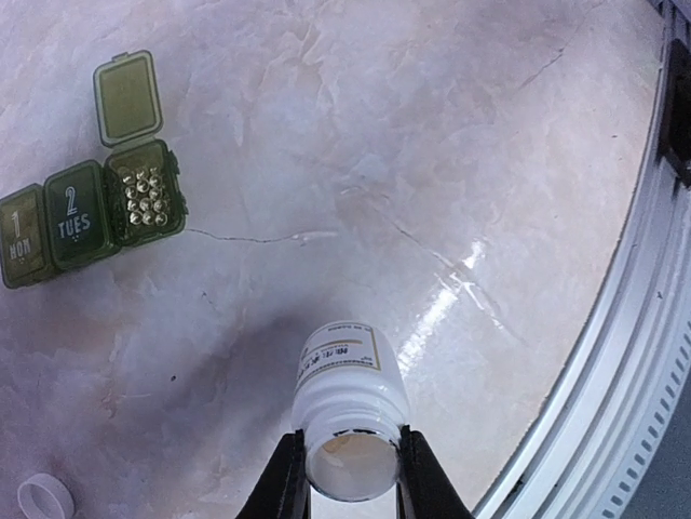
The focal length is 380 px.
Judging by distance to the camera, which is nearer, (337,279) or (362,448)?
(362,448)

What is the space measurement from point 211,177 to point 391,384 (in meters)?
0.118

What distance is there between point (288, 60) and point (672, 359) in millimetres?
315

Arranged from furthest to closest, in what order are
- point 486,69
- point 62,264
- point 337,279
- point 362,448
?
1. point 486,69
2. point 337,279
3. point 62,264
4. point 362,448

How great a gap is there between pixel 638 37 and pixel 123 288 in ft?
1.473

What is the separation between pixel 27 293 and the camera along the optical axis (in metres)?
0.135

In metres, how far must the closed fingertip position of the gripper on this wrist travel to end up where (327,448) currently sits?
0.020

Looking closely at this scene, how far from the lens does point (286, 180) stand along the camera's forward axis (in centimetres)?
16.5

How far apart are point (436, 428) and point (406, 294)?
6.6 centimetres

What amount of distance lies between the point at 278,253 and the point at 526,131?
0.504 feet

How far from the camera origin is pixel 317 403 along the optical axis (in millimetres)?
89

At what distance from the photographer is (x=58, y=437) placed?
0.427 ft

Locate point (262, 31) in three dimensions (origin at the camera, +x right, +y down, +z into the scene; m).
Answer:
(-0.044, -0.119, 0.172)

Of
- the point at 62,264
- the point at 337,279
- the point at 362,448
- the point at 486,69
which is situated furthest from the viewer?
the point at 486,69

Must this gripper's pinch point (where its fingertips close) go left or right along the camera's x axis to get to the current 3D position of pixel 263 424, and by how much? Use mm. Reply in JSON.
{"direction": "left", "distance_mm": 37}

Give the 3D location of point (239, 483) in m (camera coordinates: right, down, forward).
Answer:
(-0.048, 0.099, 0.145)

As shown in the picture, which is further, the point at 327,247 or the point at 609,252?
the point at 609,252

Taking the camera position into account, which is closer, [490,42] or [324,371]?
[324,371]

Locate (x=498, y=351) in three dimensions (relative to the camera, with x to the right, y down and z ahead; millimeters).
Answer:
(75, 45, 174)

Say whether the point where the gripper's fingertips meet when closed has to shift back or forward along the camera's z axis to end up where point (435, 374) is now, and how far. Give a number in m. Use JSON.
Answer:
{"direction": "forward", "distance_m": 0.073}

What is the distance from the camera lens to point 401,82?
7.18 inches

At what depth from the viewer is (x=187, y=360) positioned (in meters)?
0.148

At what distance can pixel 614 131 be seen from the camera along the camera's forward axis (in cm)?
21.3

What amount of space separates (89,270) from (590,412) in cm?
27.4

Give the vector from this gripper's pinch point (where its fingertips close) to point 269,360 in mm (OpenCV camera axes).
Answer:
(-34, -9, 60)

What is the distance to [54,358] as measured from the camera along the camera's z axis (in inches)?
5.32

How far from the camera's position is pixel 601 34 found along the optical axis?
0.229 metres
